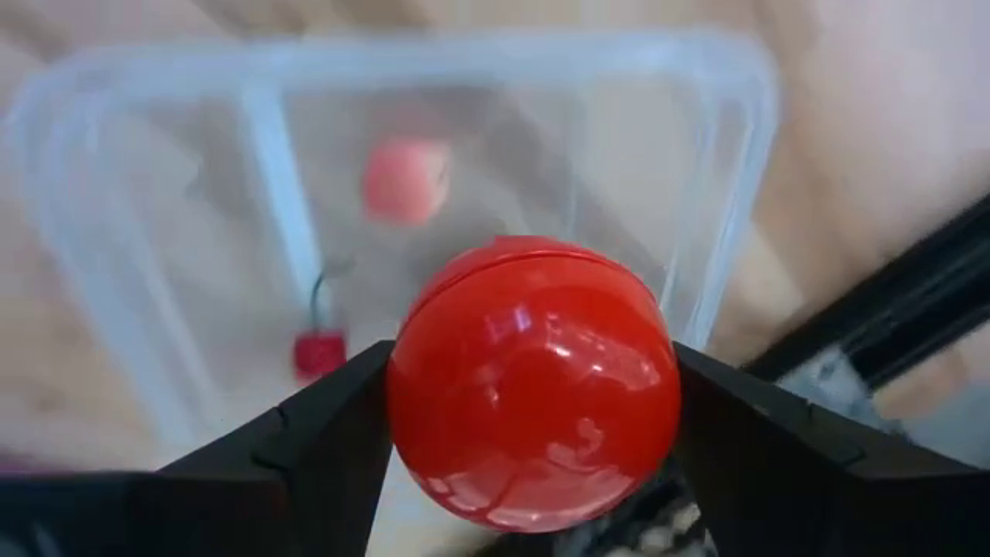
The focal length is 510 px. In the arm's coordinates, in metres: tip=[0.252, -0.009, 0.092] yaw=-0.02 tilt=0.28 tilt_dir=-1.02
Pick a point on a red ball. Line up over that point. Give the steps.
Red ball: pixel (531, 379)
Spot straight below the gripper: (543, 365)
Gap right in the picture ~ -0.008 m
Gap up in the picture ~ 0.020 m, after correcting for the viewing angle (in raw pixels, the point is below the landing spot)
Picture right, in the arm's axes = (cos(yaw), sin(yaw)) = (cos(-0.02), sin(-0.02)) = (1.000, -0.020)
Picture up, in the arm's axes = (-sin(yaw), cos(yaw)) = (0.020, 1.000)
Move = gap right * picture right + gap up * picture up = -0.008 * (1.000, -0.020) + 0.020 * (0.020, 1.000) = (-0.008, 0.020) m
Goal = tip + move = (0.252, -0.009) + (-0.008, 0.020) = (0.244, 0.011) m
Distance to move = sqrt((-0.008)**2 + 0.020**2) = 0.022 m
Lined up before moving (within 0.02 m)? 0.022 >= 0.02, so no
